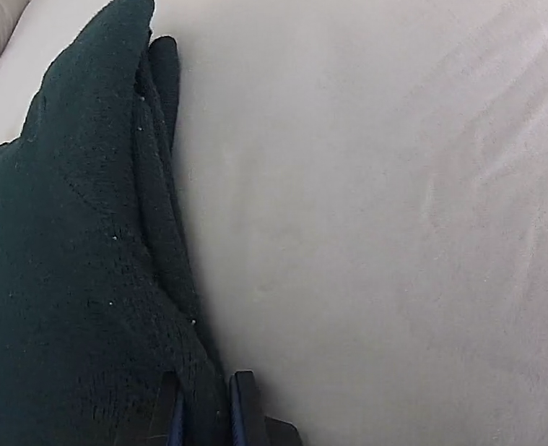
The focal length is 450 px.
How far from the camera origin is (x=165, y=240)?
15.4 cm

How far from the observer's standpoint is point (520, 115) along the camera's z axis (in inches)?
4.31

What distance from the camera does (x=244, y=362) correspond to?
0.128m

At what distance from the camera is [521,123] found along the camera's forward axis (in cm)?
10.9

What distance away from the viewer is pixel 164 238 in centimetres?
15.4

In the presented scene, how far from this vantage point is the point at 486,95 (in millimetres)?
117

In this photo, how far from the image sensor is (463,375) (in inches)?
3.62

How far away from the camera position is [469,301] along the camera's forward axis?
98 millimetres
